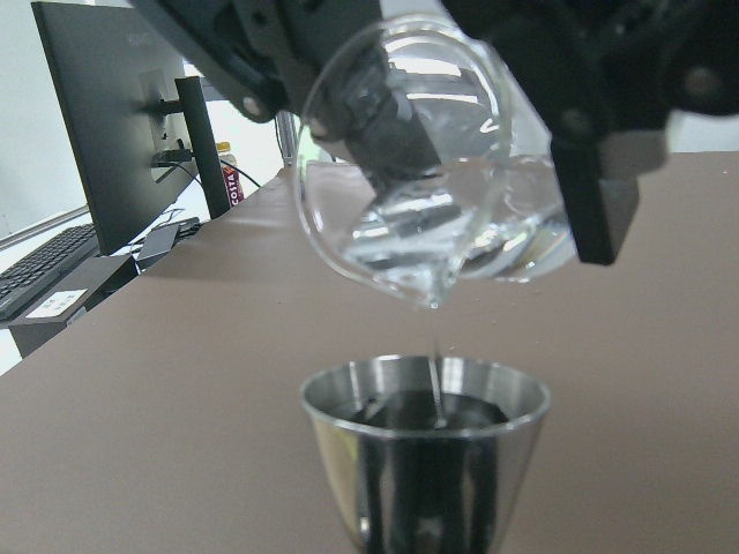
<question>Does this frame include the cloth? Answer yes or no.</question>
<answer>no</answer>
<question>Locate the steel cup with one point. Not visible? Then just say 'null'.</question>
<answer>(424, 444)</answer>
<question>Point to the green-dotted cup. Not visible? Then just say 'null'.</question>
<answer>null</answer>
